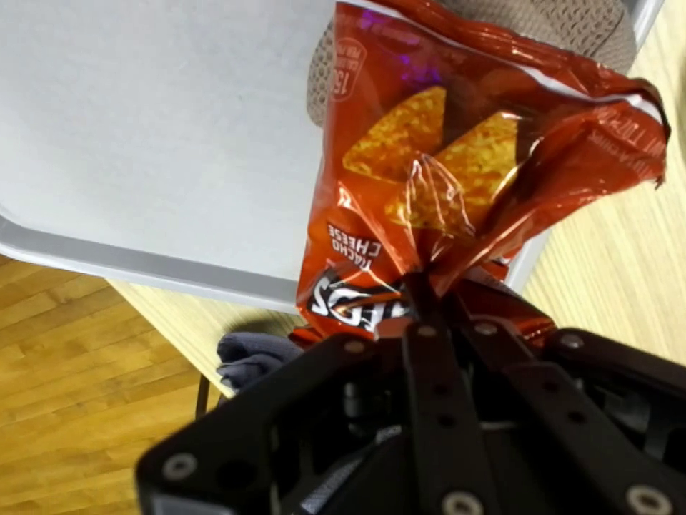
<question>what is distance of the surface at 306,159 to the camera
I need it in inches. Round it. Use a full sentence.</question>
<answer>The depth at the surface at 306,159 is 13 inches.</answer>
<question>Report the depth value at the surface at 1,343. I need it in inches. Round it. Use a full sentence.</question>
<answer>Along the camera's viewing axis, the surface at 1,343 is 62 inches out.</answer>
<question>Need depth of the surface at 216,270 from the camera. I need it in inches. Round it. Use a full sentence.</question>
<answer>Looking through the camera, the surface at 216,270 is about 15 inches away.</answer>
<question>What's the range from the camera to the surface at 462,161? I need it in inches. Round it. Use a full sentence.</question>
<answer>The distance from the camera to the surface at 462,161 is 6 inches.</answer>
